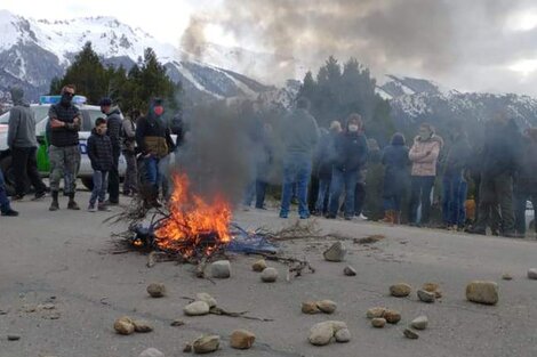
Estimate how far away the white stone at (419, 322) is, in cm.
446.5
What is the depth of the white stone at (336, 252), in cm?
659.4
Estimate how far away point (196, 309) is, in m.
4.770
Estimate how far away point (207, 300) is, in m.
5.012
